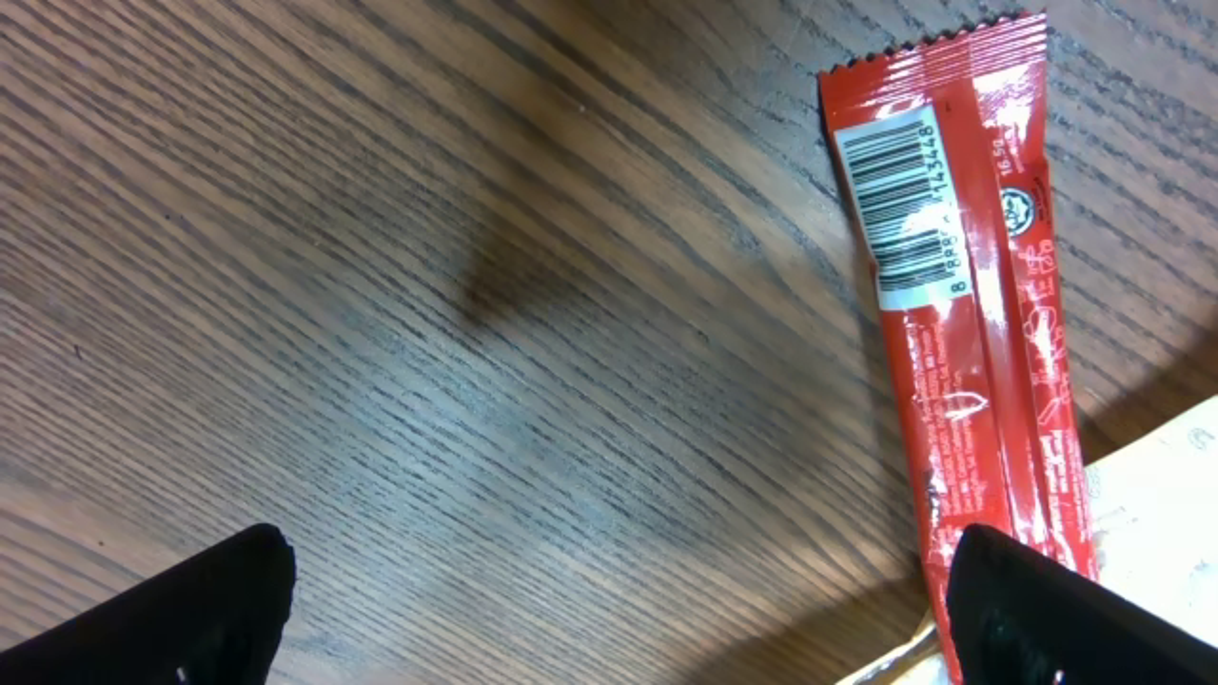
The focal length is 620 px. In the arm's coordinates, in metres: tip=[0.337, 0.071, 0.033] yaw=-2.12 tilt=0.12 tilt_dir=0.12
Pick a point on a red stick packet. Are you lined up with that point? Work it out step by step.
Red stick packet: at (937, 105)
Spot straight below the gripper: (622, 432)
Error right in the picture ≈ 0.052 m
Error up in the picture ≈ 0.067 m
Picture right, in the arm's axes = (cos(yaw), sin(yaw)) = (cos(-2.12), sin(-2.12)) = (-0.522, -0.853)
Picture up, in the arm's axes = (-sin(yaw), cos(yaw)) = (0.853, -0.522)
Move = error right * picture right + error up * picture up = 0.052 * (-0.522, -0.853) + 0.067 * (0.853, -0.522) = (0.030, -0.079) m
Goal = tip + move = (0.337, 0.071) + (0.030, -0.079) = (0.367, -0.008) m
Length of the move = sqrt(0.030^2 + (-0.079)^2) = 0.085 m
Lined up (within 0.02 m)? 0.085 >= 0.02, so no
